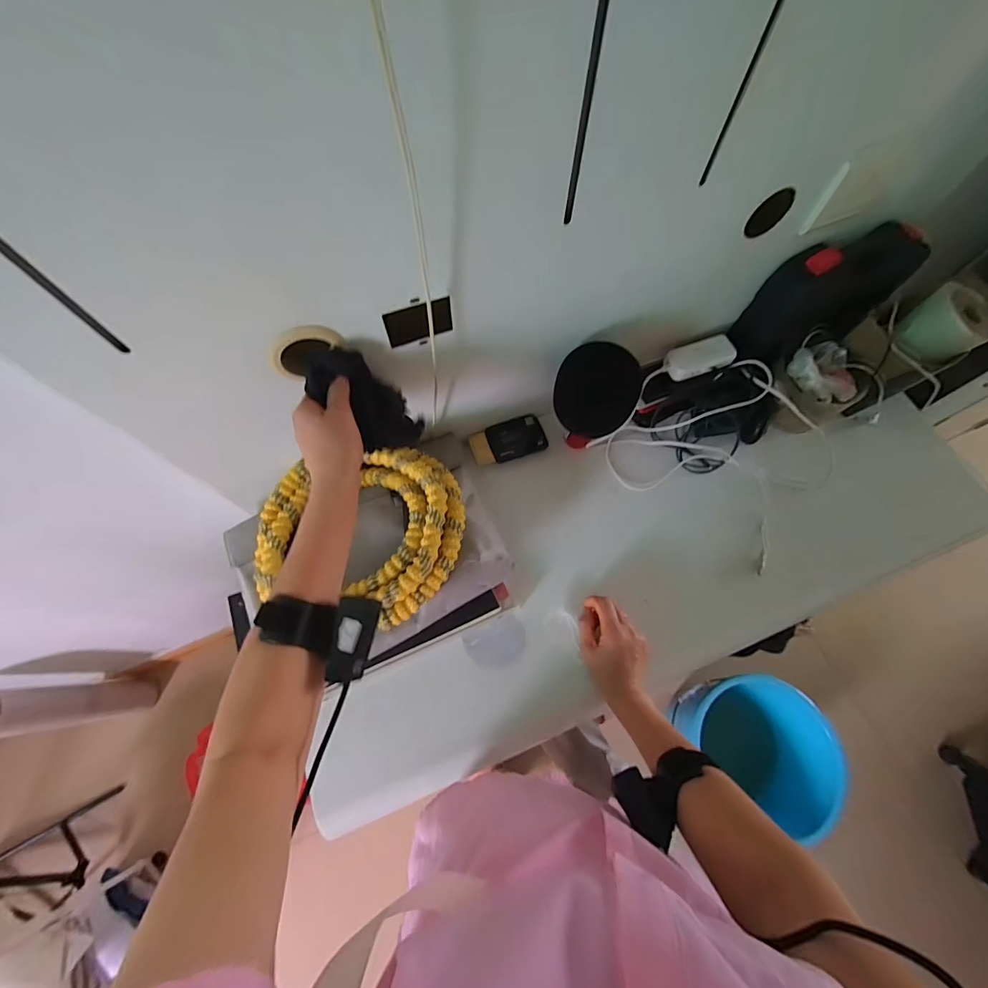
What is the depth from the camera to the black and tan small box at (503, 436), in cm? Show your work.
Opposite edges: (471, 452), (544, 430)
Actual span parallel to the image plane ≈ 12.3 cm
Span in the image = √((544 - 471)² + (452 - 430)²) = 76 px
Focal length ≈ 430 px
Distance from the camera = focal length · actual span / span in the image = 430 · 12.3 / 76 = 69.6 cm
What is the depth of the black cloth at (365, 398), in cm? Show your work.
Opposite edges: (317, 355), (412, 448)
Actual span parallel to the image plane ≈ 14.2 cm
Span in the image = √((412 - 317)² + (448 - 355)²) = 133 px
Distance from the camera = focal length · actual span / span in the image = 430 · 14.2 / 133 = 45.9 cm
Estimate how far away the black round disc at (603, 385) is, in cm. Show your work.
Opposite edges: (593, 341), (593, 440)
Actual span parallel to the image plane ≈ 13.5 cm
Span in the image = 440 - 341 = 99 px
Distance from the camera = focal length · actual span / span in the image = 430 · 13.5 / 99 = 58.6 cm
